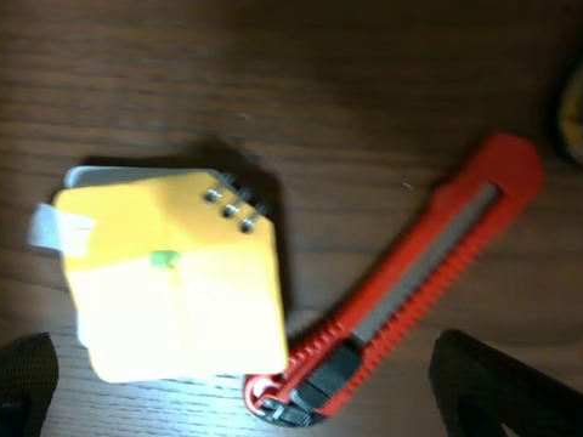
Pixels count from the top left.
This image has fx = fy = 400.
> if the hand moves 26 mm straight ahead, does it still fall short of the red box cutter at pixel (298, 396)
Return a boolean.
true
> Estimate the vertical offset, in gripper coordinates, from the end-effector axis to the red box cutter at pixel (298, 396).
63 mm down
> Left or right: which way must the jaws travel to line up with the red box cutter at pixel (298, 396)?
right
